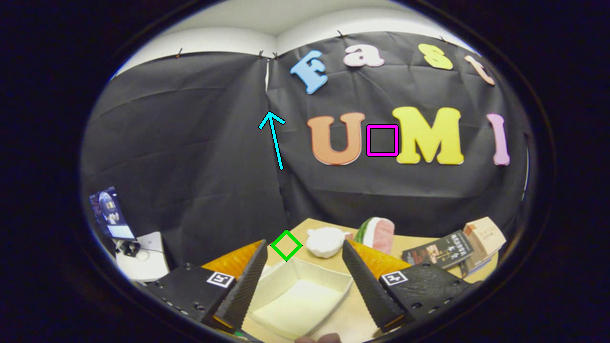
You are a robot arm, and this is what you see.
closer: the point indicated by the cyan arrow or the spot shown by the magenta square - The spot shown by the magenta square.
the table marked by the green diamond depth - 661 mm.
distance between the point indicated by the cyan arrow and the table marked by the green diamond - 953 mm.
